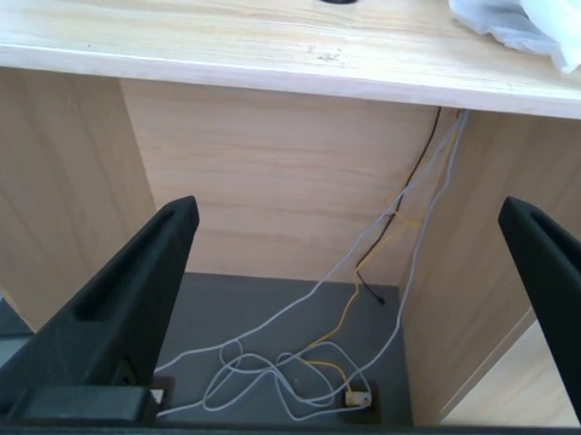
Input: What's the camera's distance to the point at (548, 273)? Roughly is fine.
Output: around 10 cm
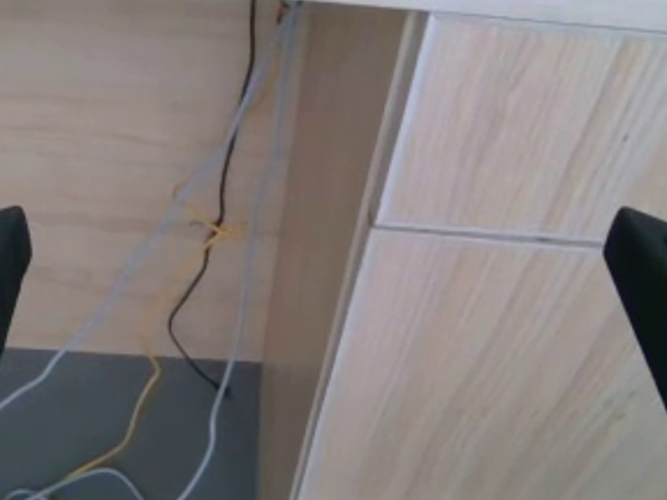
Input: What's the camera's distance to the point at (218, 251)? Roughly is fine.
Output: around 111 cm
